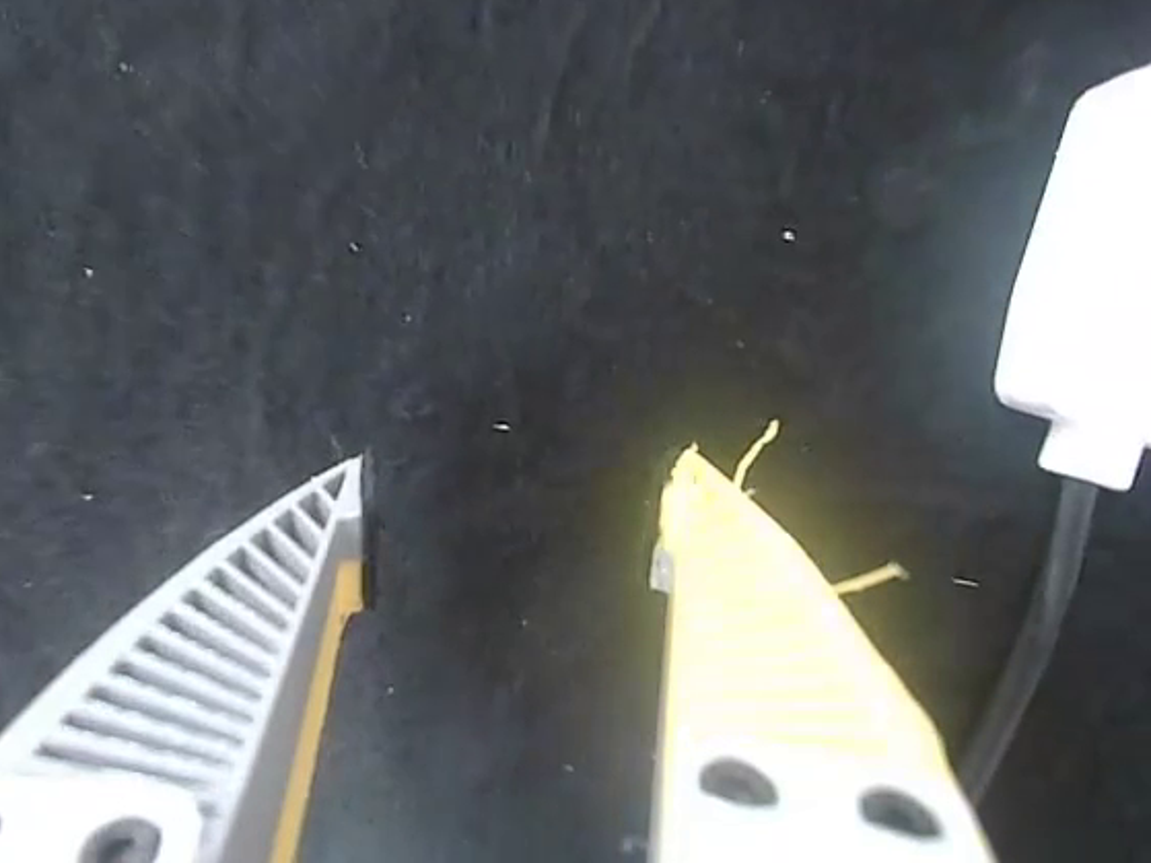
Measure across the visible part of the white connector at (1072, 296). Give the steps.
True size ≈ 5.5 cm
Endpoints: (1072, 108), (1072, 476)
Size in pixels = 476 - 108 = 368 px
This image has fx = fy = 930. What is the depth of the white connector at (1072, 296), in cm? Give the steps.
Distance from the camera = focal length × true size / size in pixels = 930 × 5.5 / 368 = 13.9 cm
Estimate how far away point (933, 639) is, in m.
0.142
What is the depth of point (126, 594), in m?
0.143
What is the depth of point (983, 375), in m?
0.143
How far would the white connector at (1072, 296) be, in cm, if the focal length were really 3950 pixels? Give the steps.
Distance from the camera = focal length × true size / size in pixels = 3950 × 5.5 / 368 = 59.0 cm
